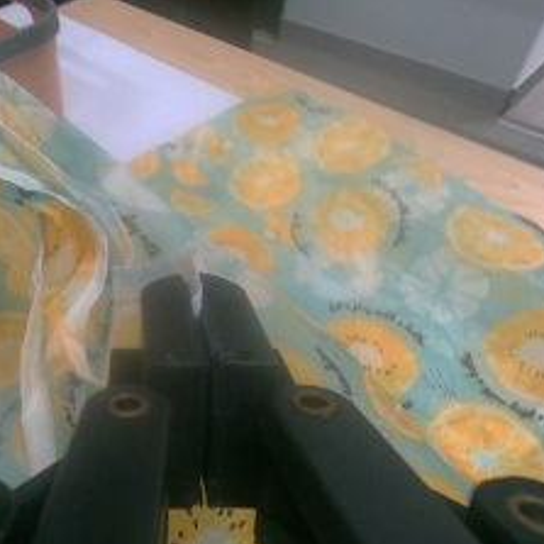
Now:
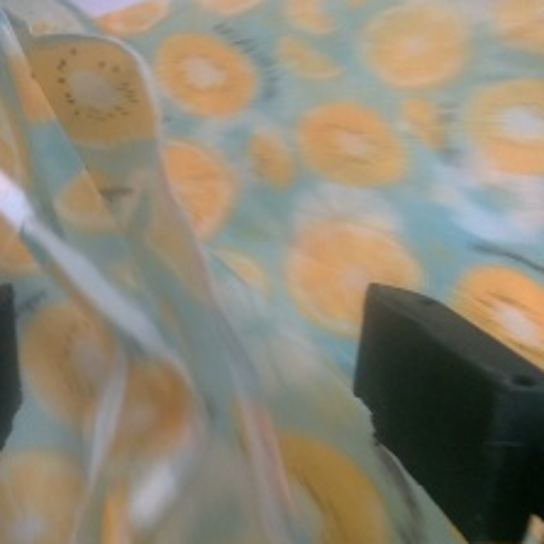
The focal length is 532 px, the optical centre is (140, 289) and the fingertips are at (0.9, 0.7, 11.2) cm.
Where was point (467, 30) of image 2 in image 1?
[298, 166]
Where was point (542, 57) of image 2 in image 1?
[348, 175]
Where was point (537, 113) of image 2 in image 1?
[354, 211]
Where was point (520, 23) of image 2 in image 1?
[331, 155]
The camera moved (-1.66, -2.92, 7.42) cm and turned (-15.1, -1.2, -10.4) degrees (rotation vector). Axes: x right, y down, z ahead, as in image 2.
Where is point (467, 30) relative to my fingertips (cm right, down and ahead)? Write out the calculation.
In image 1: (298, 166)
Lens distortion: small
Corrected for the turn = (298, 166) rotated by (15.1, 1.2, 10.4) degrees = (361, 41)
Disparity in x = 361 - 467 = -106 px
Pixels from centre = 361 - 140 = 221 px
Depth = (focal length * move right - pixels from centre * move ahead) / disparity = (532 * (-1.66) - 221 * 7.42) / (-106) = (-883.12 - 1639.82) / (-106) = -2522.94 / (-106) = 23.8 cm
Right of the camera: about 14.8 cm
Down from the camera: about -11.7 cm
Offset = (right, down, depth) - fingertips = (14.8, -11.7, 23.8) - (0.9, 0.7, 11.2) = (13.9, -12.4, 12.6) cm
Between the fingers? no
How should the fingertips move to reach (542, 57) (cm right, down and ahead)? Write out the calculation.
In image 1: (348, 175)
Lens distortion: small
Corrected for the turn = (348, 175) rotated by (15.1, 1.2, 10.4) degrees = (412, 61)
Disparity in x = 412 - 542 = -130 px
Pixels from centre = 412 - 140 = 272 px
Depth = (focal length * move right - pixels from centre * move ahead) / disparity = (532 * (-1.66) - 272 * 7.42) / (-130) = (-883.12 - 2018.24) / (-130) = -2901.36 / (-130) = 22.3 cm
Right of the camera: about 17.0 cm
Down from the camera: about -9.9 cm
Offset = (right, down, depth) - fingertips = (17.0, -9.9, 22.3) - (0.9, 0.7, 11.2) = (16.1, -10.6, 11.1) cm
Between the fingers? no
